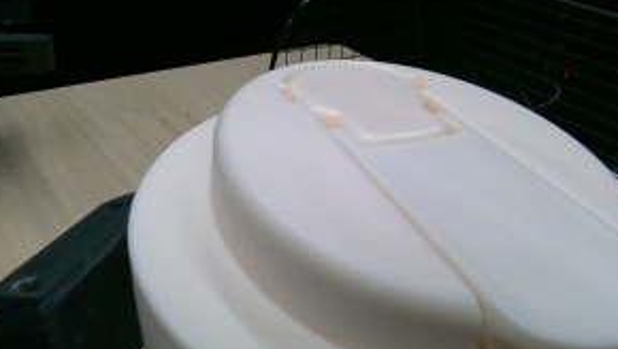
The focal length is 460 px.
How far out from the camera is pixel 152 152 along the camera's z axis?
410mm

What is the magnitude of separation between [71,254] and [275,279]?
3.2 cm

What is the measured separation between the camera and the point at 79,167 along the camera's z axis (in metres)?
0.382

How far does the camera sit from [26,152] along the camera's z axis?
1.285 ft

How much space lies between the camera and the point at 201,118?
0.472m

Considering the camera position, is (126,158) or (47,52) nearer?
(47,52)

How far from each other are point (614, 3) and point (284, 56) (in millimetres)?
1362

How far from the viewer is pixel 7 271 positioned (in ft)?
0.937

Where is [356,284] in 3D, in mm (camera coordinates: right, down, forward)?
(6, 13, 53)

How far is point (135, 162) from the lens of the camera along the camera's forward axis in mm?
393

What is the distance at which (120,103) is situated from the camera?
479mm

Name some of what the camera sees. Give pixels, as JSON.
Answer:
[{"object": "cream flip-top lid", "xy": [416, 209]}]

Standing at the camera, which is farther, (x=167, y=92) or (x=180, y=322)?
(x=167, y=92)

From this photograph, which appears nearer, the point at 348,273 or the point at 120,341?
the point at 348,273

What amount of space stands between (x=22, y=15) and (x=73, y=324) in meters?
0.398

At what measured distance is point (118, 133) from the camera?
1.416ft

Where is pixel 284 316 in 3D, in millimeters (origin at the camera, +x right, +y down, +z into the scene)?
(-3, 18, 58)

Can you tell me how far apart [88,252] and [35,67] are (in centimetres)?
29.5
